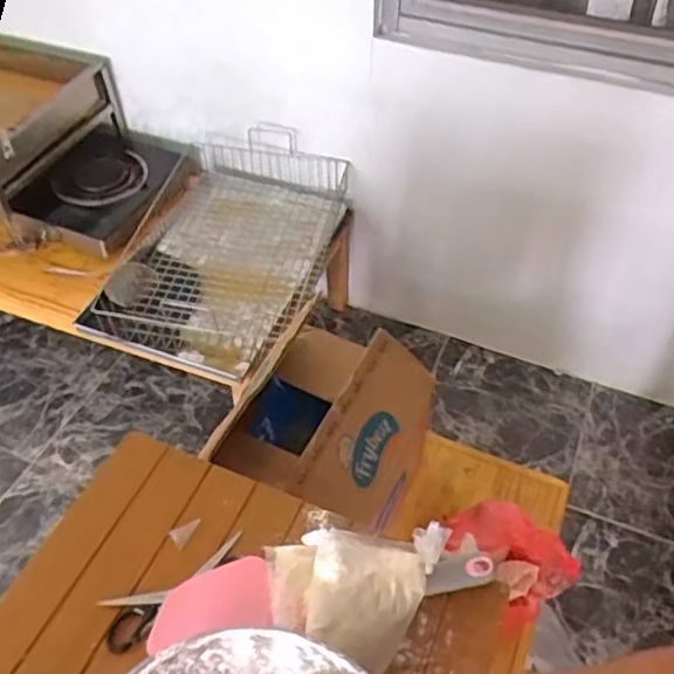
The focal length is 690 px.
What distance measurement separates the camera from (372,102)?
1510 mm

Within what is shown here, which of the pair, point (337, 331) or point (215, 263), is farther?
point (337, 331)

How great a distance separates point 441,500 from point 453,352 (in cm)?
61.9

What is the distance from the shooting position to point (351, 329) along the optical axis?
1852mm

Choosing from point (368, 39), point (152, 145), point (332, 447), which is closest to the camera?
point (332, 447)

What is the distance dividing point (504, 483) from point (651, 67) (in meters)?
0.779

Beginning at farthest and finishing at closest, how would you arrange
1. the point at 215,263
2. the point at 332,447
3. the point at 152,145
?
the point at 152,145 > the point at 215,263 > the point at 332,447

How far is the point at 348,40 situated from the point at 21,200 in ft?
2.569

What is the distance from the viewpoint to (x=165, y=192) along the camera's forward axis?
1.624 metres

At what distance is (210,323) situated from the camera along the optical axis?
1.351 m

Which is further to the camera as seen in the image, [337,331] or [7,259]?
[337,331]

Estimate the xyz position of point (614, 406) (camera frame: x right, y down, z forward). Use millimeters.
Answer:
(681, 171, 1688)

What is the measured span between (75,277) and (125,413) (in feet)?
1.114

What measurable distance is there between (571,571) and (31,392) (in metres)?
1.308

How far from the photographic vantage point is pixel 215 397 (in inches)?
66.79

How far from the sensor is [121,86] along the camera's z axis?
5.376ft

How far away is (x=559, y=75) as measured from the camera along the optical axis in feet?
4.170

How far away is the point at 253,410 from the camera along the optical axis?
104.6cm

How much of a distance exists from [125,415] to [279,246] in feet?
1.798

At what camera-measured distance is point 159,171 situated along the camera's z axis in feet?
5.378

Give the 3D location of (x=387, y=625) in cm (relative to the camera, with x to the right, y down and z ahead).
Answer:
(4.3, 24.3, 57.9)

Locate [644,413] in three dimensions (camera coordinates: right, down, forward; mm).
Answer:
(747, 186, 1674)
